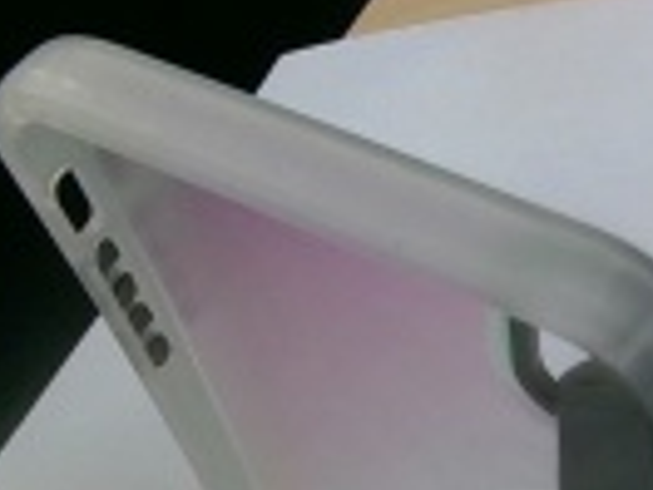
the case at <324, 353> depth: 7.0 inches
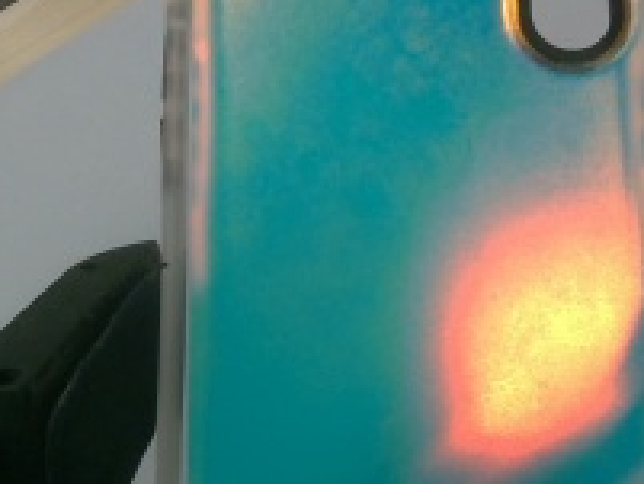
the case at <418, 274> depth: 3.3 inches
